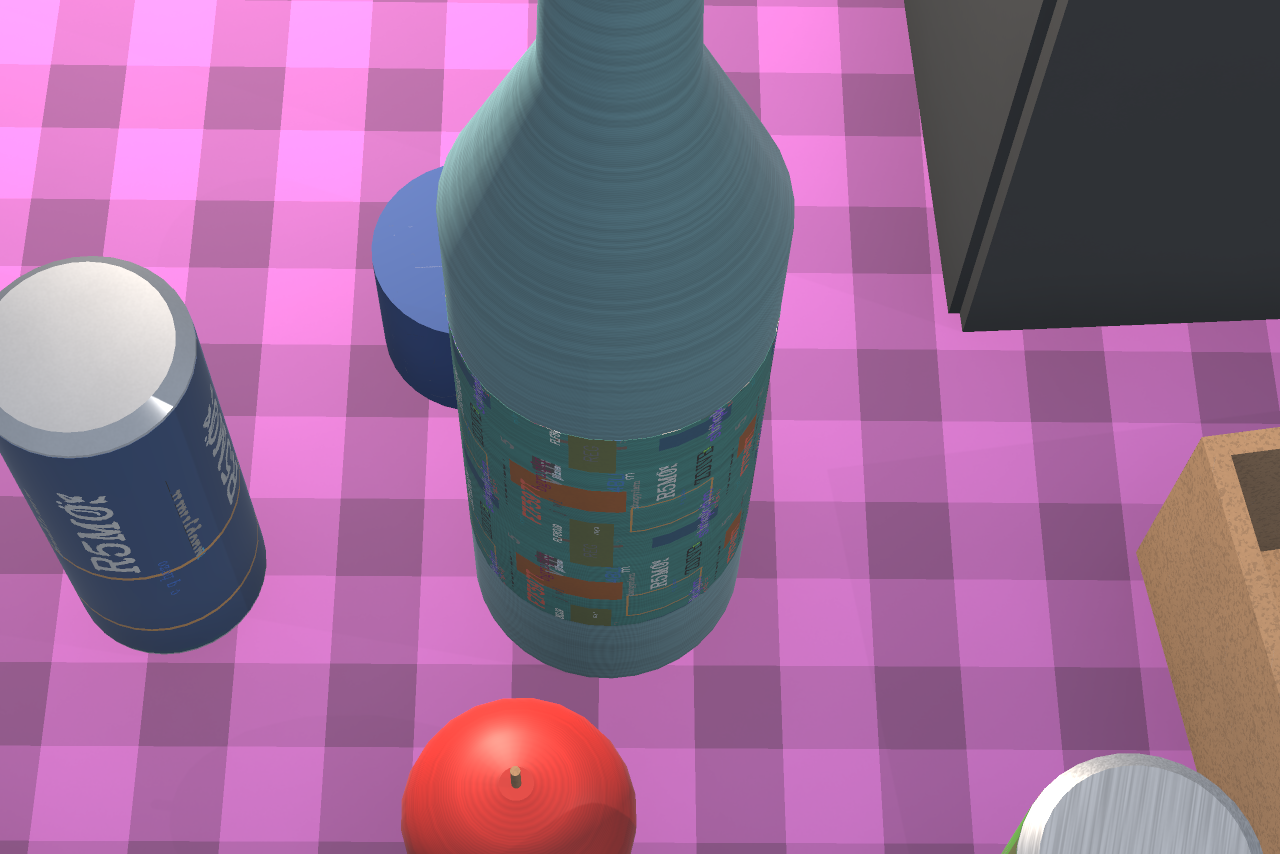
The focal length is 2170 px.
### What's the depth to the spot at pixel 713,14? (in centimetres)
71.3 centimeters

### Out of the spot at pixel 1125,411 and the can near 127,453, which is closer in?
The can near 127,453

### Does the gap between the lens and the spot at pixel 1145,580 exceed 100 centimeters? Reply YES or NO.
NO

